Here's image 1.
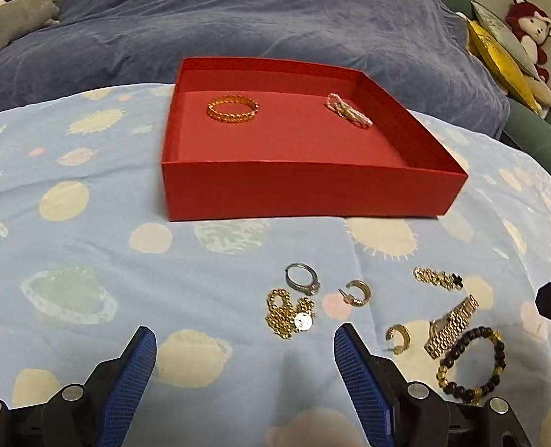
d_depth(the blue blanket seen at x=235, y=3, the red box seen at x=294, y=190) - 0.685 m
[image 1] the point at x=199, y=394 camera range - 0.126 m
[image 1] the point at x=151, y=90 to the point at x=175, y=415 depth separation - 0.233 m
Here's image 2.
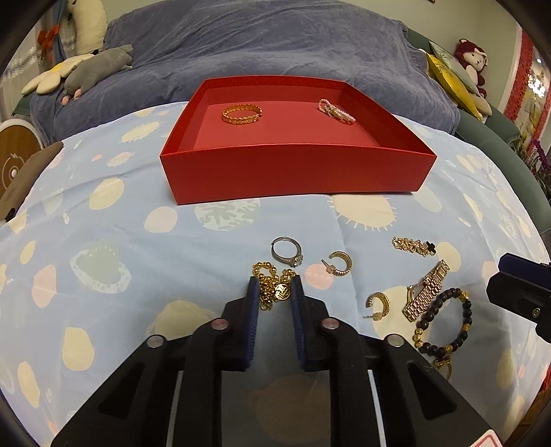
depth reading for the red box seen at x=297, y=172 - 0.155 m
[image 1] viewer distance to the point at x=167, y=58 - 0.673 m
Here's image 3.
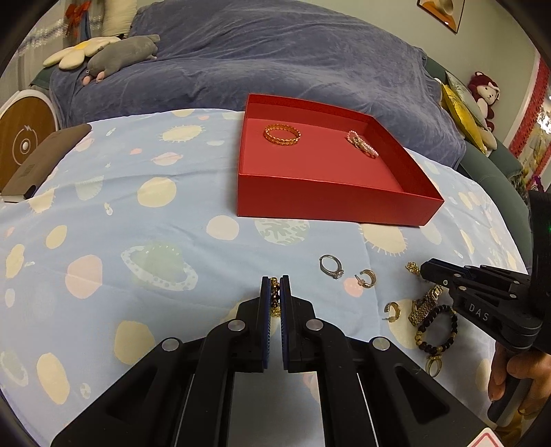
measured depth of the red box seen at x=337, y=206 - 0.196 m
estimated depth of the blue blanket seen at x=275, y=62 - 0.772 m
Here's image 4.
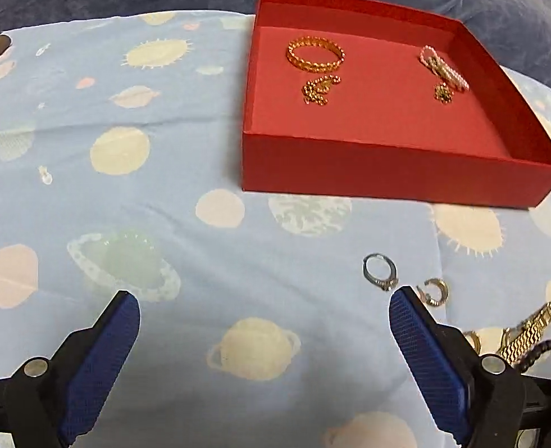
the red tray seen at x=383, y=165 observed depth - 0.193 m
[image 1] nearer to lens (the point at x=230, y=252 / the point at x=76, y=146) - the point at x=230, y=252
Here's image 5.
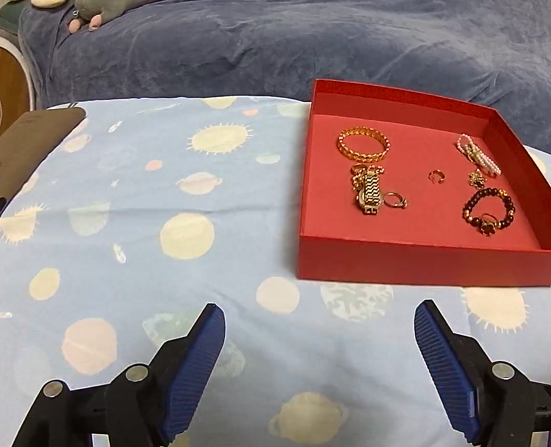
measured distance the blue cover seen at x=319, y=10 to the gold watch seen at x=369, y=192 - 0.806 m
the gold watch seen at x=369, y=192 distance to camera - 0.260 m
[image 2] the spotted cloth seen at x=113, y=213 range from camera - 0.150 m
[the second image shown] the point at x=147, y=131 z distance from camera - 0.241 m
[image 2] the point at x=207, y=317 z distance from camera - 0.112 m
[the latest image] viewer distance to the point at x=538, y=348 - 0.171 m
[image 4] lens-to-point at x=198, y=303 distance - 0.174 m
